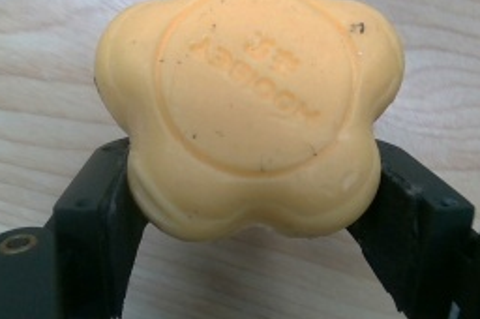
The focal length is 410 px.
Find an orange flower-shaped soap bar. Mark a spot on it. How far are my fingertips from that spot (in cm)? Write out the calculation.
Where the fingertips would meet: pixel (254, 179), depth ≈ 11.2 cm
Orange flower-shaped soap bar: pixel (248, 66), depth ≈ 6.3 cm
Forward = object depth − fingertip depth = 6.3 − 11.2 = -4.9 cm
Right of the fingertips ≈ -0.5 cm
Down from the fingertips ≈ -2.0 cm
Total distance = √(forward² + right² + down²) = √((-4.9)² + (-0.5)² + (-2.0)²) = 5.3 cm
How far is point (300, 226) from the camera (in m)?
0.069
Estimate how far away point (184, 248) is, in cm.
13.4
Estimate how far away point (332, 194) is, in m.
0.065
